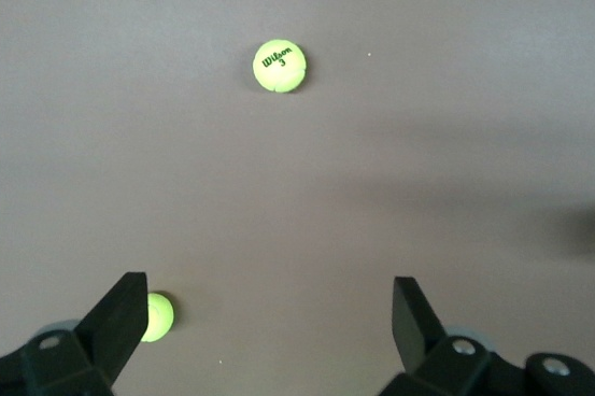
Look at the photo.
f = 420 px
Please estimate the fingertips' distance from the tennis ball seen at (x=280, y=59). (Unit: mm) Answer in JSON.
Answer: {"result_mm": 394}
